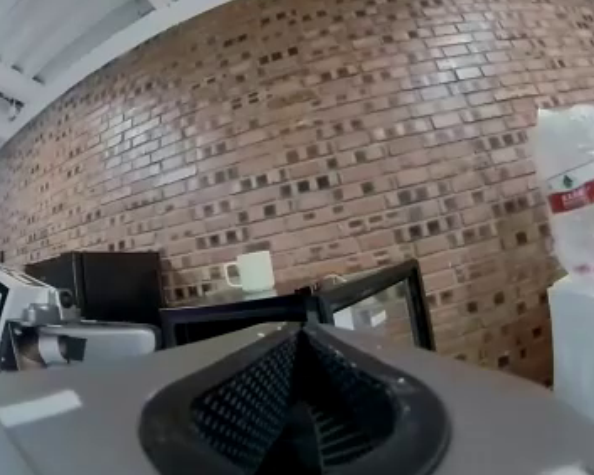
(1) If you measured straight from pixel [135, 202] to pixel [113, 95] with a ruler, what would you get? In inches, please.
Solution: 28.0
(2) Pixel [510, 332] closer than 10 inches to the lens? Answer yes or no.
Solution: No
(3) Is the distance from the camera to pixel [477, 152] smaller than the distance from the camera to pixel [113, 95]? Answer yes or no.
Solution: Yes
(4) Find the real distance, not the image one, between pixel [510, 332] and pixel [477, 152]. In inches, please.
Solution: 25.7
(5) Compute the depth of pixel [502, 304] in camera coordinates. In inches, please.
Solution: 28.9
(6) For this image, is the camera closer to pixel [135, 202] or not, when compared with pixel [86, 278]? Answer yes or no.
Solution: No
